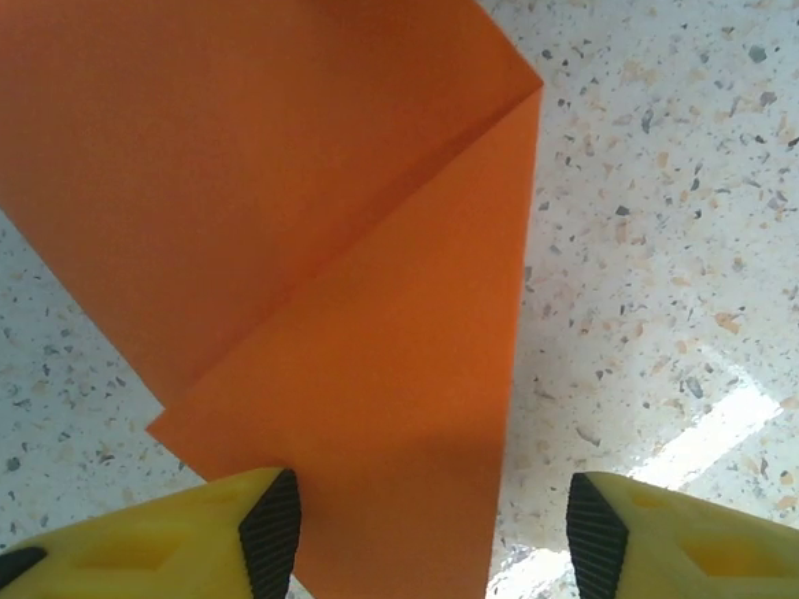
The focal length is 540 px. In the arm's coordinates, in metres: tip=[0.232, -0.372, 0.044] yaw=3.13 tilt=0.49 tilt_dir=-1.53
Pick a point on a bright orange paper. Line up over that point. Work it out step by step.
Bright orange paper: pixel (269, 170)
Spot straight below the gripper: (438, 450)
Offset right in the picture ~ -0.039 m
Offset up in the picture ~ 0.065 m
Picture right, in the arm's axes = (cos(yaw), sin(yaw)) = (cos(3.13), sin(3.13)) = (-1.000, 0.012)
Picture up, in the arm's axes = (-sin(yaw), cos(yaw)) = (-0.012, -1.000)
Move = offset right * picture right + offset up * picture up = -0.039 * (-1.000, 0.012) + 0.065 * (-0.012, -1.000) = (0.038, -0.065) m
New position = tip + move = (0.232, -0.372) + (0.038, -0.065) = (0.270, -0.437) m
Distance to move = sqrt(0.038**2 + (-0.065)**2) = 0.075 m
Lined up to begin with (within 0.02 m)? 0.075 >= 0.02, so no
